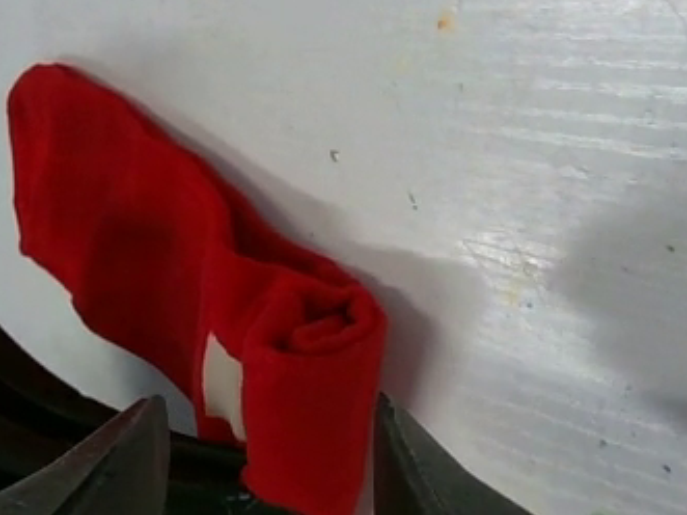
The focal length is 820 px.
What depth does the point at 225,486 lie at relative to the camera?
0.212 metres

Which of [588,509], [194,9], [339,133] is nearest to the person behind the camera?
[588,509]

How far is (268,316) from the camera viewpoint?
0.640 feet

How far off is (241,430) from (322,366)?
49mm

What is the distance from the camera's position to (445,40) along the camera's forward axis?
173 mm

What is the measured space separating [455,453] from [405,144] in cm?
7.3

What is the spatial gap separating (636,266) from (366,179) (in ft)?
0.222

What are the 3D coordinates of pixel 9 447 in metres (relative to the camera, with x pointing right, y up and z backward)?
(-0.089, -0.051, -0.210)

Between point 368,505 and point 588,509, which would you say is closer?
point 588,509

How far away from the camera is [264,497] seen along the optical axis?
20.6 cm

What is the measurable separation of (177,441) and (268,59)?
0.106 m

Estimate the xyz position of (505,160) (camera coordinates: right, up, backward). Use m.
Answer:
(0.032, 0.019, -0.168)

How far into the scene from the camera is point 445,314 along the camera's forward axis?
0.613ft

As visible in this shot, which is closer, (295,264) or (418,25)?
(418,25)

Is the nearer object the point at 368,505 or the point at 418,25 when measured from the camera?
the point at 418,25

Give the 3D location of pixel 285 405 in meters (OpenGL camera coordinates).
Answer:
(-0.014, -0.034, -0.186)

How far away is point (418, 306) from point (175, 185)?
8.5 cm

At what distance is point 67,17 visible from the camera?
10.86 inches

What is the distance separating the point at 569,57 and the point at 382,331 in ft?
0.234

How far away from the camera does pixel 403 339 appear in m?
0.198

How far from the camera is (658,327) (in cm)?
15.2

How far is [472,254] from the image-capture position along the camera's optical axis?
0.179 meters

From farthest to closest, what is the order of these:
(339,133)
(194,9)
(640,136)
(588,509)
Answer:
1. (194,9)
2. (339,133)
3. (588,509)
4. (640,136)
